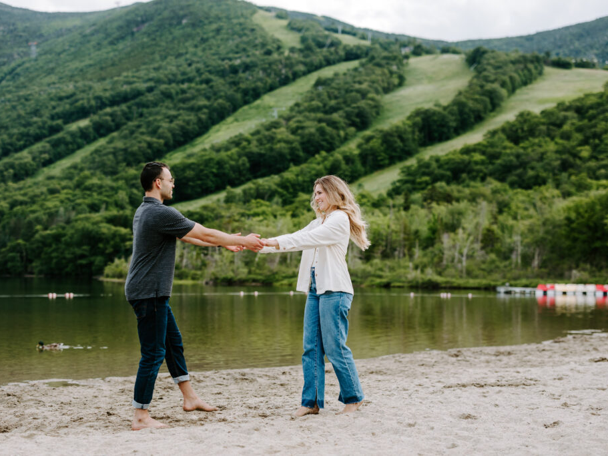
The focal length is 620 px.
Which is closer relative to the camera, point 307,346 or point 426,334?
point 307,346

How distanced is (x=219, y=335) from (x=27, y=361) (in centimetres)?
769

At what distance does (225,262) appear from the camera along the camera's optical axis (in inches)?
2965

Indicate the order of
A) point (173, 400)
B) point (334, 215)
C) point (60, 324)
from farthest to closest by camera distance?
point (60, 324), point (173, 400), point (334, 215)

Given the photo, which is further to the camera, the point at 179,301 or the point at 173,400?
the point at 179,301

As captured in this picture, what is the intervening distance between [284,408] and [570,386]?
4457 millimetres

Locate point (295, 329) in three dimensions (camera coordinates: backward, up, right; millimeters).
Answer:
(-24013, -3936, -312)

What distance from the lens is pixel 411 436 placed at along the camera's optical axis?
243 inches

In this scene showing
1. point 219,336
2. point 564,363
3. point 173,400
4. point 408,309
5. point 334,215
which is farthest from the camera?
point 408,309

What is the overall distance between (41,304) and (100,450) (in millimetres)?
35981

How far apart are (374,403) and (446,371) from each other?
15.1 feet

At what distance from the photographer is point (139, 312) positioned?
275 inches

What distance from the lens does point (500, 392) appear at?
29.4ft

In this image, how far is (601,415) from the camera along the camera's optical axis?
7.02 m

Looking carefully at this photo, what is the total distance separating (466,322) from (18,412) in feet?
74.8

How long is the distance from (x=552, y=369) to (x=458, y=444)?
6533 millimetres

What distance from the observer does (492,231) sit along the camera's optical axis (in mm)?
74914

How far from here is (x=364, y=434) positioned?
20.5 feet

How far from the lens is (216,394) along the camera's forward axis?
10139 millimetres

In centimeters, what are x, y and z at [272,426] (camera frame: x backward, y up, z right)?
(-668, -215, -34)

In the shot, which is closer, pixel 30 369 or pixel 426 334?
pixel 30 369

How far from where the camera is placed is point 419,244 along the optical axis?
79.8 meters

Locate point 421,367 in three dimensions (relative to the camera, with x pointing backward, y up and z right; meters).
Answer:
(-13.16, -2.96, 2.49)
